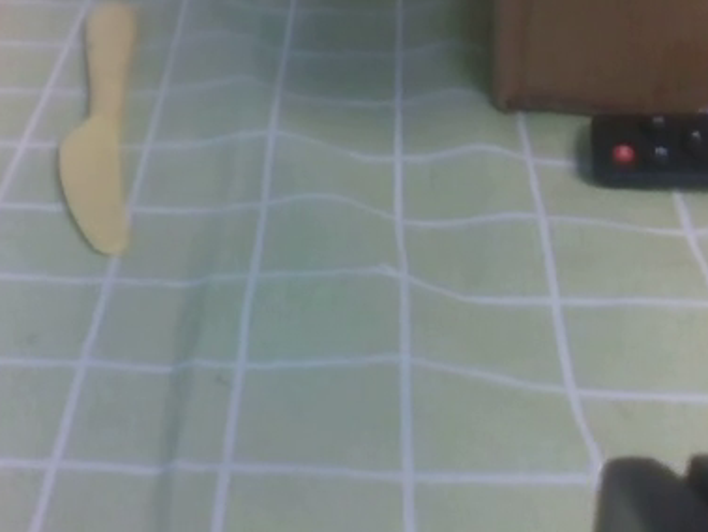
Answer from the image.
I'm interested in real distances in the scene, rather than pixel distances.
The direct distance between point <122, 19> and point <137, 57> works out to 1 inch.
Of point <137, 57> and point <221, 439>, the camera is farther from point <137, 57>.
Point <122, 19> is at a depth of 20 inches.
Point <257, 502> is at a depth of 11 inches.
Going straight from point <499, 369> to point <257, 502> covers 3 inches.
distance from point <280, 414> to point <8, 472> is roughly 3 inches
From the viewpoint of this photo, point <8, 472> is 12 inches away.
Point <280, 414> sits 12 inches from the camera.
